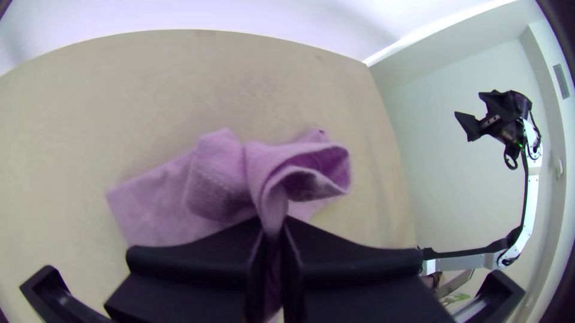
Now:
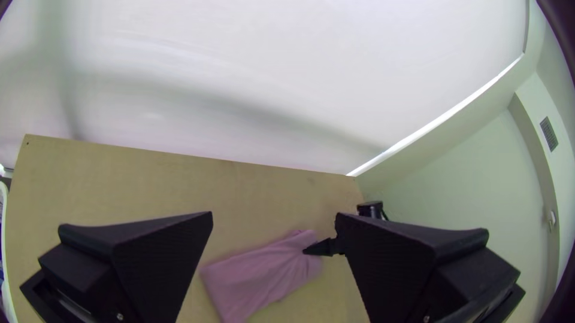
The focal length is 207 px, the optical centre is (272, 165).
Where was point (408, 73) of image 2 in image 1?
out of view
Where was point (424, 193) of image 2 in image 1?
[432, 100]
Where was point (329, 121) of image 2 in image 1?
out of view
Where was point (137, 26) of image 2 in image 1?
out of view
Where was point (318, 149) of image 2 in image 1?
[322, 27]
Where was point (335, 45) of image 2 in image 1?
out of view
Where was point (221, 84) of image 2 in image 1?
out of view
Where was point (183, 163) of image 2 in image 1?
[143, 40]
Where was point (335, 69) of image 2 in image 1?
out of view
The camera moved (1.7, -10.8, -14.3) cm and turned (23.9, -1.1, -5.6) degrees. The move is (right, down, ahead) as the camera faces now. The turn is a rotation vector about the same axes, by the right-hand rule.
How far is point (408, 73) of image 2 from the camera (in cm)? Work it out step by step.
Same point in image 1: out of view, so can't triangulate
Estimated depth ≈ 47.3 cm
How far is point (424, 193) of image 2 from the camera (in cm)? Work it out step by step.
Same point in image 1: (432, 100)
Lens distortion: too large to triangulate
Estimated depth ≈ 152.5 cm
